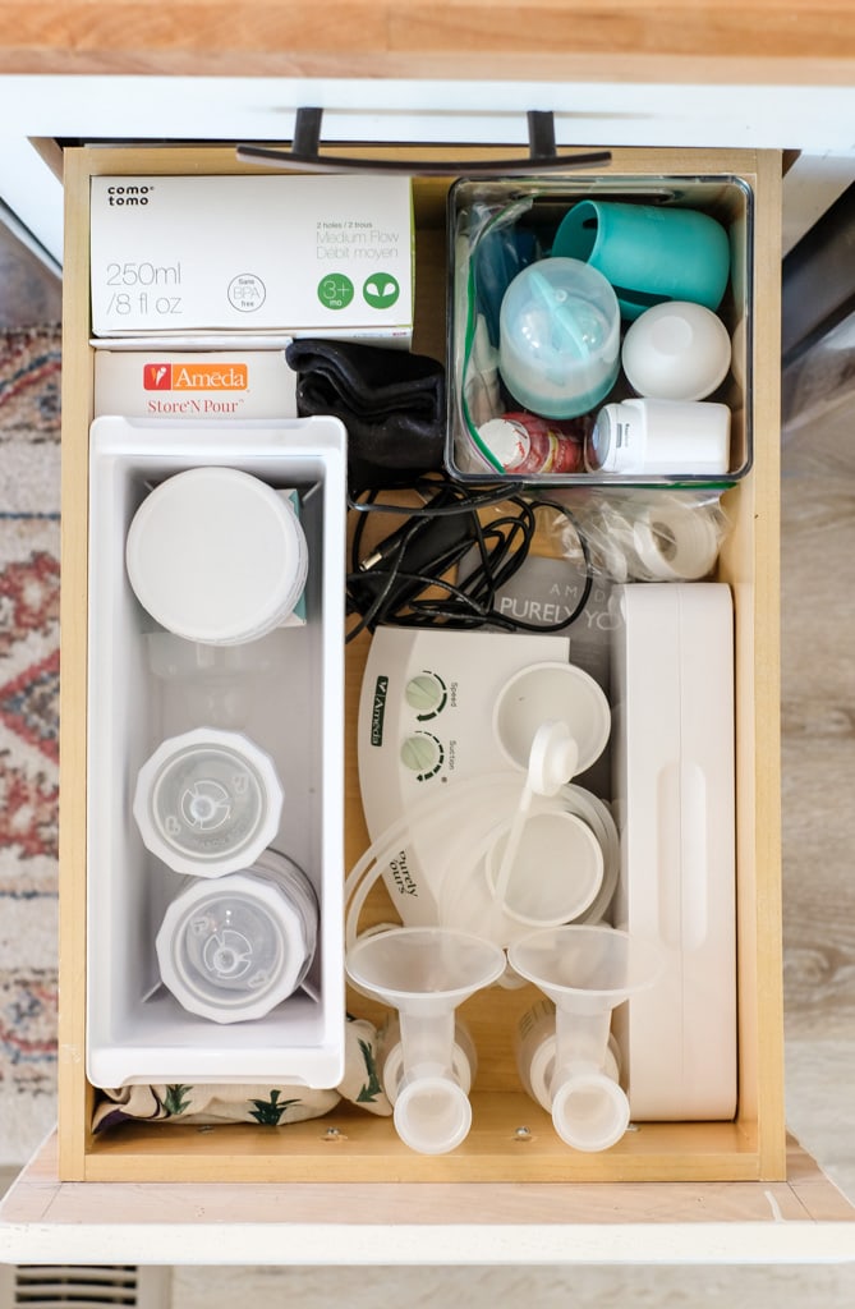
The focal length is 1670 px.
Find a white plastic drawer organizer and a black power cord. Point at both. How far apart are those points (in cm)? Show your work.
White plastic drawer organizer: at (217, 753), depth ≈ 82.8 cm
Black power cord: at (442, 550), depth ≈ 92.4 cm
Gap in the image plane ≈ 15.5 cm
Depth gap = 92.4 - 82.8 = 9.6 cm
Total distance = √(gap in the image plane² + depth gap²) = √(15.5² + 9.6²) = 18.2 cm
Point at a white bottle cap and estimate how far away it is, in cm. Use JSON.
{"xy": [216, 555], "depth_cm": 81.3}
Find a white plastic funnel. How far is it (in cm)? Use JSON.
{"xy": [427, 1022], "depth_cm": 83.4}
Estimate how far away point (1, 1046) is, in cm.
113.6
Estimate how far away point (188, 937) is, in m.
0.836
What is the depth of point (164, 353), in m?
0.824
